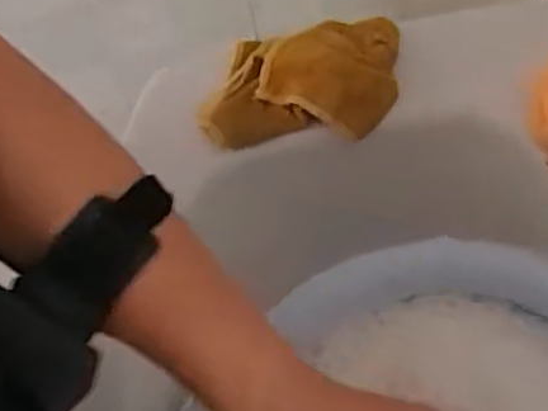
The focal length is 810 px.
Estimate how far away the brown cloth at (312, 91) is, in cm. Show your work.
Edge pixels: (202, 105), (398, 88)
True size ~ 14.1 cm
Size in pixels = sqrt((398 - 202)**2 + (105 - 88)**2) = 197 px
Distance = focal length * true size / size in pixels = 810 * 14.1 / 197 = 58.0 cm
